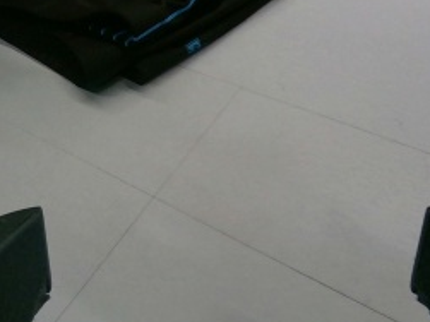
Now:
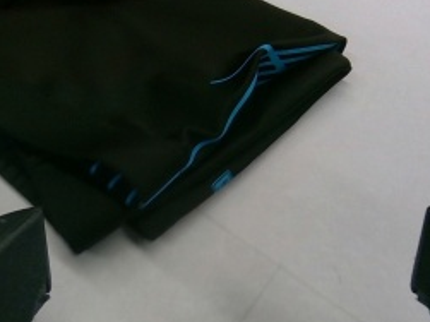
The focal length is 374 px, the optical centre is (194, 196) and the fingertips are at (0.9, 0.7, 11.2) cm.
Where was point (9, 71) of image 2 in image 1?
out of view
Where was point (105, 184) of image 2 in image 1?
[99, 31]
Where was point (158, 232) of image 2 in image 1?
[147, 79]
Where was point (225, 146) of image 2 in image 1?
[193, 19]
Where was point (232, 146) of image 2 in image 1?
[199, 20]
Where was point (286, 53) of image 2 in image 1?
out of view
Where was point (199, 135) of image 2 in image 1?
[173, 4]
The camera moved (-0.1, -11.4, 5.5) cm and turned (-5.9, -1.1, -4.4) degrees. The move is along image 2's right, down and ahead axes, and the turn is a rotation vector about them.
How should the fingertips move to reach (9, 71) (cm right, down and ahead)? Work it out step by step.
In image 1: out of view, so can't triangulate
Depth ≈ 17.7 cm
Right of the camera ≈ -8.9 cm
Down from the camera ≈ -6.0 cm
Offset = (right, down, depth) - fingertips = (-8.9, -6.0, 17.7) - (0.9, 0.7, 11.2) = (-9.8, -6.7, 6.5) cm
Is that point where the fingertips would close? no
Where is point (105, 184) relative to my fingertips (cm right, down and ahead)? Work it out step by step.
In image 1: (99, 31)
Lens distortion: small
With the camera's turn undone = (99, 31) rotated by (5.9, 1.1, 4.4) degrees = (117, -24)
Parallax in y = -24 - 184 = -208 px
Pixels from centre = -24 - 196 = -220 px
Depth = (focal length × move down - pixels from centre × move ahead) / parallax = (374 × (-11.4) - (-220) × 5.5) / (-208) = (-4263.6 - (-1210)) / (-208) = -3053.6 / (-208) = 14.7 cm
Right of the camera = (x - centre x) × depth / focal length = (105 - 194) × 14.7 / 374 = -3.5 cm
Down from the camera = (y - centre y) × depth / focal length = (184 - 196) × 14.7 / 374 = -0.5 cm
Offset = (right, down, depth) - fingertips = (-3.5, -0.5, 14.7) - (0.9, 0.7, 11.2) = (-4.4, -1.2, 3.5) cm
Is that point where the fingertips would close? no
